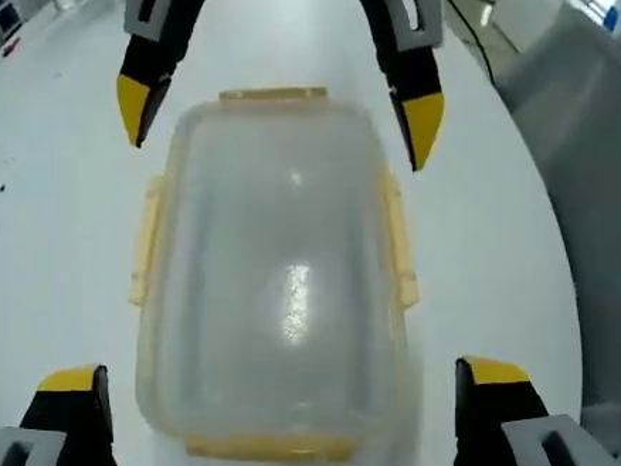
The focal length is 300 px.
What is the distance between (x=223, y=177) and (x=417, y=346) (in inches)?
7.13

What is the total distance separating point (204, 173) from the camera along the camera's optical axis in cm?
21.8

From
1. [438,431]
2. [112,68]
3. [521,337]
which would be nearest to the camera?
[438,431]

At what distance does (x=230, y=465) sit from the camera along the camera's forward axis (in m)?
0.14

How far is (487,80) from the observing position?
29.7cm

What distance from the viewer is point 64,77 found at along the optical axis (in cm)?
28.4

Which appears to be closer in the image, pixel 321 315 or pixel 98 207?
pixel 321 315

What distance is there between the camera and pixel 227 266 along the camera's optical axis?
18.9 cm

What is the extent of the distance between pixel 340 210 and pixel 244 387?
13.3 centimetres

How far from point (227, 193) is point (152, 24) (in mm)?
132

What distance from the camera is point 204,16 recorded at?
33.0cm

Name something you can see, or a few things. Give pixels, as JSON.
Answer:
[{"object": "clear plastic container", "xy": [275, 269]}, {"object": "white table", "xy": [20, 240]}]

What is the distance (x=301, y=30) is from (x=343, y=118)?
0.545 ft

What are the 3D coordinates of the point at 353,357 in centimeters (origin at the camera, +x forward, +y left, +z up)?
(17.1, -2.7, -7.5)

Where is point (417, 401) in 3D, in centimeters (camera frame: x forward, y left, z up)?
(16.1, -7.0, -10.6)

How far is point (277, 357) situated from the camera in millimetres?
168

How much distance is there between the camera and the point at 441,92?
0.12 m
